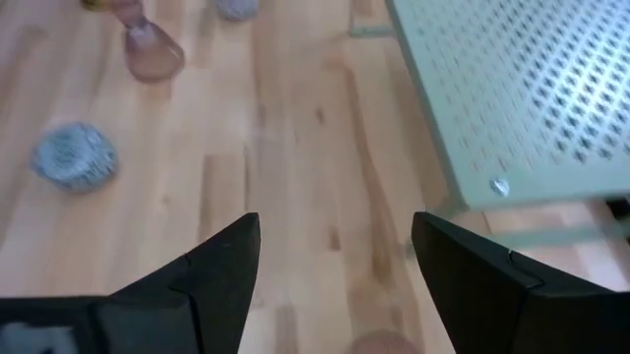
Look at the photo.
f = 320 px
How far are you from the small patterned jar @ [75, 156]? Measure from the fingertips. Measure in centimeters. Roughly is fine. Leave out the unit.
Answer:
29
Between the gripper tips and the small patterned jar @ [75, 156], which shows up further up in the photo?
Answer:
the small patterned jar @ [75, 156]
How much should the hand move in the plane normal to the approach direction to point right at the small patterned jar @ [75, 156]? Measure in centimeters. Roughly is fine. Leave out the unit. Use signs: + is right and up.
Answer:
-23, -3
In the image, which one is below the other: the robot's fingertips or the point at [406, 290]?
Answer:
the point at [406, 290]
